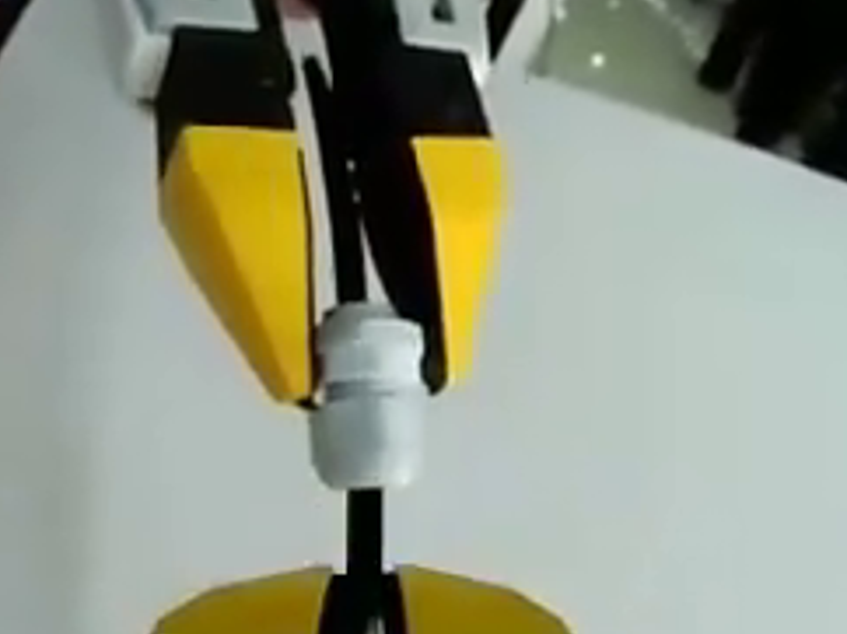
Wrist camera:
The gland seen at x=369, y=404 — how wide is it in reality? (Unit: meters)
Something like 0.018 m.
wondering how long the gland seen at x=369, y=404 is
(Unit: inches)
It's 1.2 in long.
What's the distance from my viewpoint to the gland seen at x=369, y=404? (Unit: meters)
0.117 m or so.
